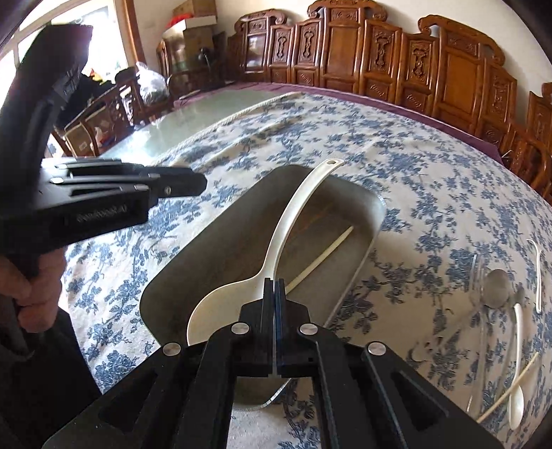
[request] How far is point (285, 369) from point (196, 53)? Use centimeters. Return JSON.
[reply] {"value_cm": 203}
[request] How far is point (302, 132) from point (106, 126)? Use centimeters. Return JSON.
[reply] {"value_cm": 138}
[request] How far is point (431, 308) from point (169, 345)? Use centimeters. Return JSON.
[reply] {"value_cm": 21}
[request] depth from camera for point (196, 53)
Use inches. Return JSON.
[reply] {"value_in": 51}
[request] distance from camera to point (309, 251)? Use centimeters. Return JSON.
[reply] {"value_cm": 22}
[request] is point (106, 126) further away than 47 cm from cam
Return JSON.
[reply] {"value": true}
